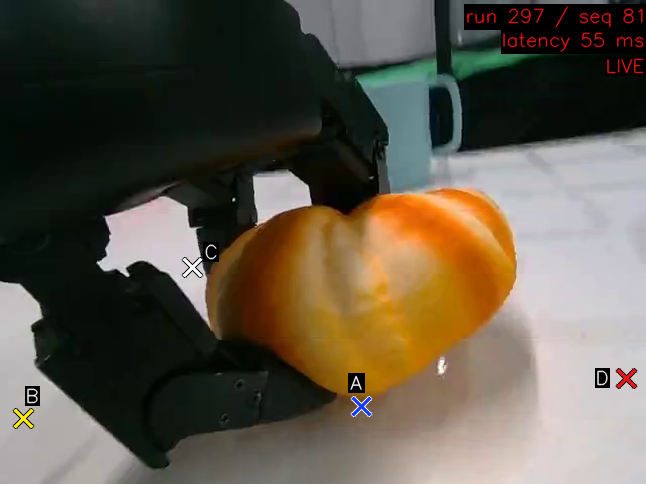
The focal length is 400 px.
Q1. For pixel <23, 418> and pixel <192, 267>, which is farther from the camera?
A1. Pixel <192, 267>.

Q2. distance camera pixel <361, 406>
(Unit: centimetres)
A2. Approx. 14.0cm.

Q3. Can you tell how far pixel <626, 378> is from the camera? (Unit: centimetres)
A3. Approx. 13.3cm.

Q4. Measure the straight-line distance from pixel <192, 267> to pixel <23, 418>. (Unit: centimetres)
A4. Approx. 14.5cm.

